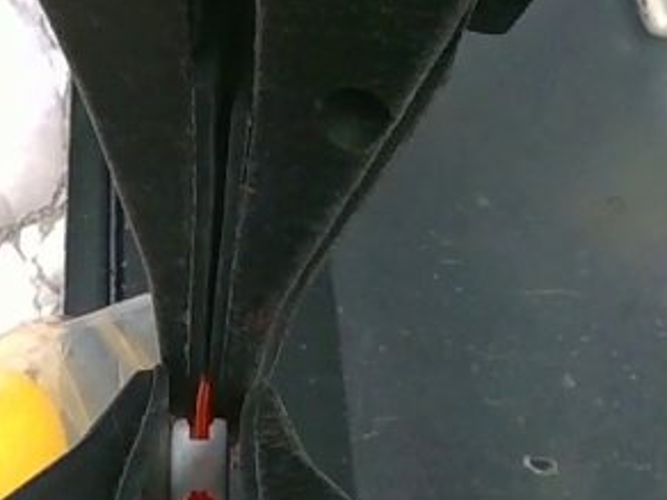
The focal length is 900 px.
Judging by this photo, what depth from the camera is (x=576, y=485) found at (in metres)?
0.544

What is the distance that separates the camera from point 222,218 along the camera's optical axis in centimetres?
11.7

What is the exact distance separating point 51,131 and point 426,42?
38.4cm

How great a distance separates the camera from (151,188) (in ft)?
0.370

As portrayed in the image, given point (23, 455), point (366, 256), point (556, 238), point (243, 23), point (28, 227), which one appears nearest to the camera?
point (243, 23)

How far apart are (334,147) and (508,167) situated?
1.763 ft

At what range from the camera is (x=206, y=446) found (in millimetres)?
137

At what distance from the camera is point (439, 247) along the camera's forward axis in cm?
55.7

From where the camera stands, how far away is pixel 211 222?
0.116m

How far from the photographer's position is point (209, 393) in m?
0.140

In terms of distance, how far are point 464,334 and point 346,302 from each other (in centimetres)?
8.4

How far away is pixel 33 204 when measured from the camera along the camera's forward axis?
415 millimetres

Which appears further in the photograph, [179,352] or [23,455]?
[23,455]

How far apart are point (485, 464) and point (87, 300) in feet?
0.798

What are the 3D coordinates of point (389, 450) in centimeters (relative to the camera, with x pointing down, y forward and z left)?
(10.7, 47.5, -2.9)

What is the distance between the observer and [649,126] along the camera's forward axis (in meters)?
0.744

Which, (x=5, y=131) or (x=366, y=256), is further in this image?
(x=366, y=256)

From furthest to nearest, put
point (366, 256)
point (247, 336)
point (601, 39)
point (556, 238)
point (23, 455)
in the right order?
point (601, 39)
point (556, 238)
point (366, 256)
point (23, 455)
point (247, 336)

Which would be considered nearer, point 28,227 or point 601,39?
point 28,227

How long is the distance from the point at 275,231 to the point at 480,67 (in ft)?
1.848

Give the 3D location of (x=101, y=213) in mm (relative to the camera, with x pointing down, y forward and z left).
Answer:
(-18, 436, 115)

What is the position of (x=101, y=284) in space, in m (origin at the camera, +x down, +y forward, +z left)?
(0.016, 0.420, 0.111)

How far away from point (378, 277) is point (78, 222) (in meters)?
0.178
